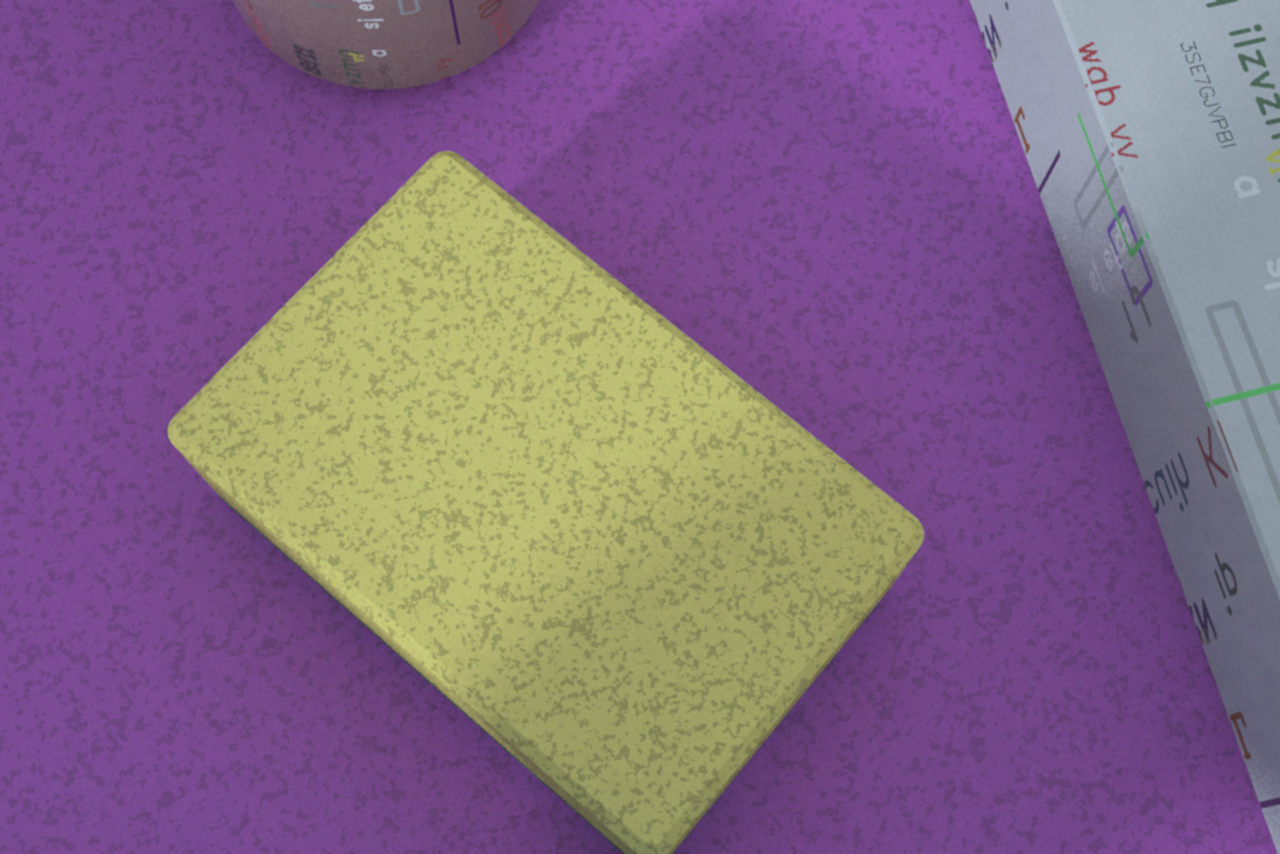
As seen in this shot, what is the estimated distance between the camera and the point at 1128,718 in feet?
0.978

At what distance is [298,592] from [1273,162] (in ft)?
0.627

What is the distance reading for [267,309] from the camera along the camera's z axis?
32.1cm

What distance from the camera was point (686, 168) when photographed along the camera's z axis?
33.1 cm

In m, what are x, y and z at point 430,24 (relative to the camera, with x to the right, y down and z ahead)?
(-0.040, -0.076, 0.311)

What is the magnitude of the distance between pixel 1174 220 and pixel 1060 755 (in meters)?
0.097

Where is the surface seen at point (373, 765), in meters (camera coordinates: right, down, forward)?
(-0.048, 0.061, 0.295)

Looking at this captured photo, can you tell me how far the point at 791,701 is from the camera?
0.261 meters

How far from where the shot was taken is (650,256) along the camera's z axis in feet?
1.067

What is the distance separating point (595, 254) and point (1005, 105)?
9.0 centimetres

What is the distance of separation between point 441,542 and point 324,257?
8.3 cm

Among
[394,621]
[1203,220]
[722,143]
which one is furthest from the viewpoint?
[722,143]

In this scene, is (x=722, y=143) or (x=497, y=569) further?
(x=722, y=143)

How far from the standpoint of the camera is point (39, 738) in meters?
0.296

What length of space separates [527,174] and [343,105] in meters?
0.041

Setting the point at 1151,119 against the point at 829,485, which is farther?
the point at 1151,119

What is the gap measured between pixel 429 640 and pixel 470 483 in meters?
0.027

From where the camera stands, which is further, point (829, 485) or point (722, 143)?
point (722, 143)

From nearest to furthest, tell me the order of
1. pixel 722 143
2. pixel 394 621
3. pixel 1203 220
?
1. pixel 394 621
2. pixel 1203 220
3. pixel 722 143

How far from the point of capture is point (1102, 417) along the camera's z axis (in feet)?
1.035

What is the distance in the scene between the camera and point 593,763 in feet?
0.841

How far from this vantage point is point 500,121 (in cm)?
33.4

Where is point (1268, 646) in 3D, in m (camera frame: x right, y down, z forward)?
(0.105, 0.037, 0.274)
